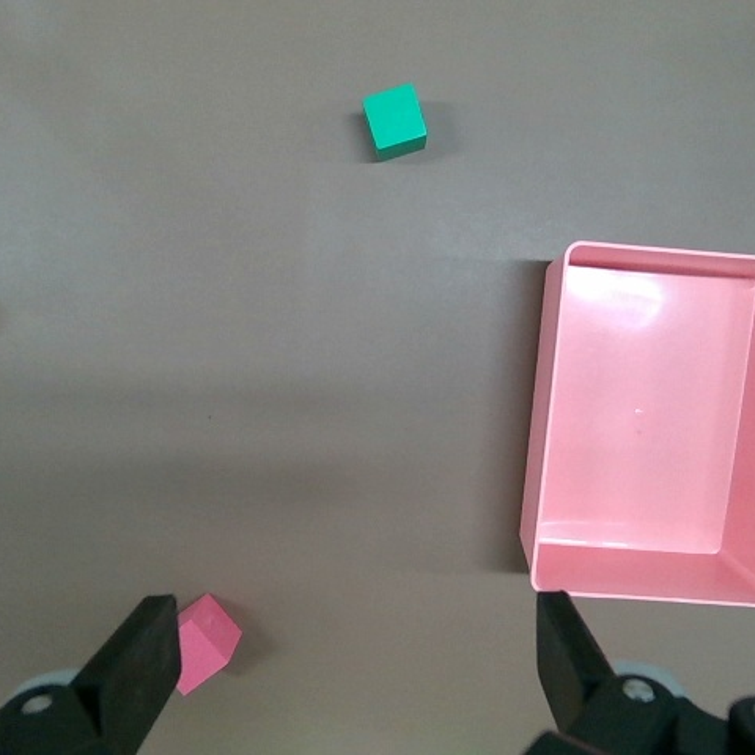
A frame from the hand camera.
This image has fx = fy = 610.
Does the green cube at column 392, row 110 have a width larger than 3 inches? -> Nope
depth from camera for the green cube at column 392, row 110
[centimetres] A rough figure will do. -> Close to 55 centimetres.
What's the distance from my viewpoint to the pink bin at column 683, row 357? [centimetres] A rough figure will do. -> 63 centimetres or so.
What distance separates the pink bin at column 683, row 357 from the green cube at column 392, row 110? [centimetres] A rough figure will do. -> Roughly 39 centimetres in a straight line.
